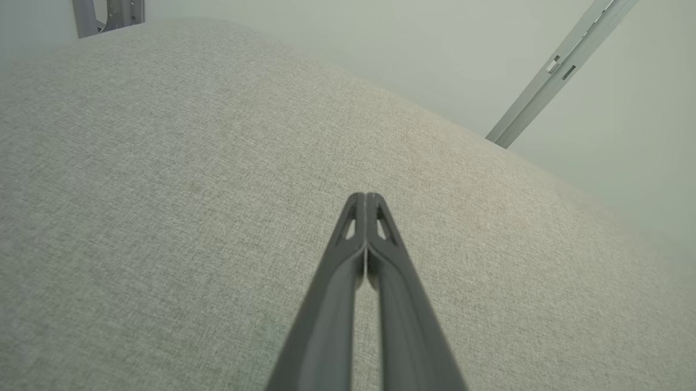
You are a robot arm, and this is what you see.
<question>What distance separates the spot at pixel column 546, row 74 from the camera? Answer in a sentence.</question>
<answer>From where the picture was taken, the spot at pixel column 546, row 74 is about 637 millimeters away.</answer>
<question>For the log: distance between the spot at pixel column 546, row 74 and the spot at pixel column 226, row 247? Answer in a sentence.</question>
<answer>A string stretched from the spot at pixel column 546, row 74 to the spot at pixel column 226, row 247 would measure 770 millimeters.</answer>
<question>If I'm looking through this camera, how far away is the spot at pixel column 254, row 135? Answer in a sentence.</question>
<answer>The range from the camera to the spot at pixel column 254, row 135 is 240 millimeters.</answer>
